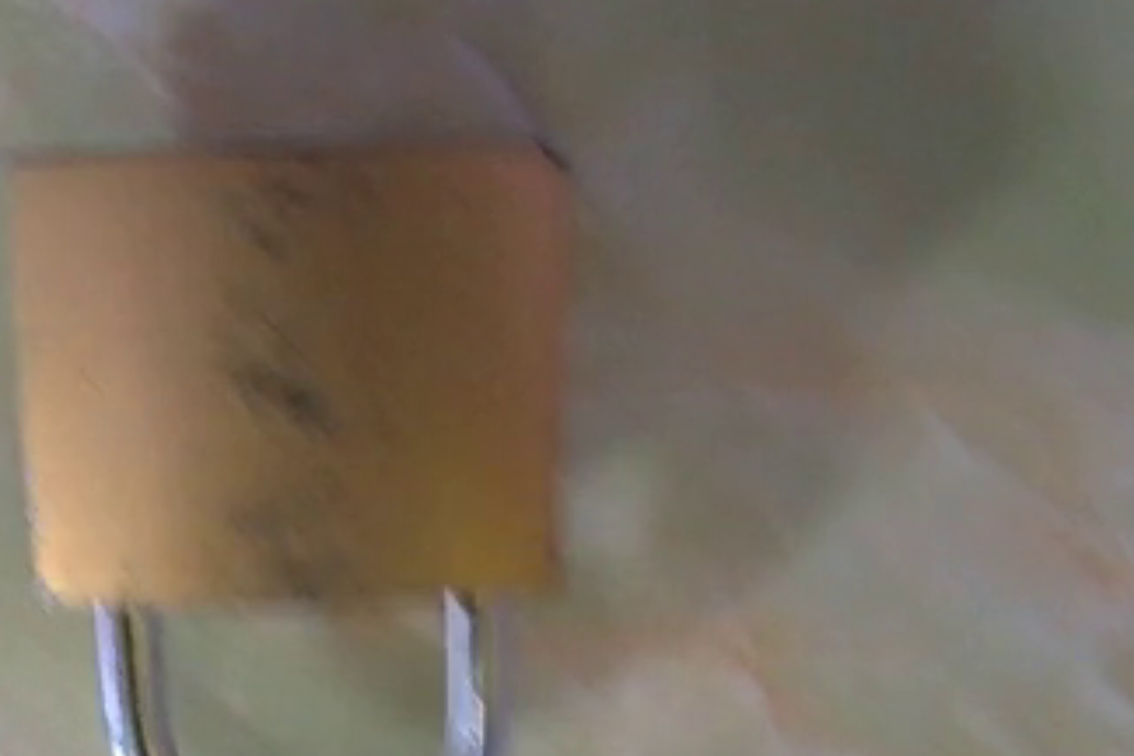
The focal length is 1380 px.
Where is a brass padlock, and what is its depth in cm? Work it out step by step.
Position in the image: (295, 355)
Opposite edges: (31, 538), (559, 522)
Size in the image = sqrt((559 - 31)**2 + (538 - 522)**2) = 528 px
True size ~ 4.6 cm
Distance from the camera = focal length * true size / size in the image = 1380 * 4.6 / 528 = 12.0 cm
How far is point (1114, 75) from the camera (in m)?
0.128
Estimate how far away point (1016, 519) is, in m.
0.138
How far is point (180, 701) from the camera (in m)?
0.140
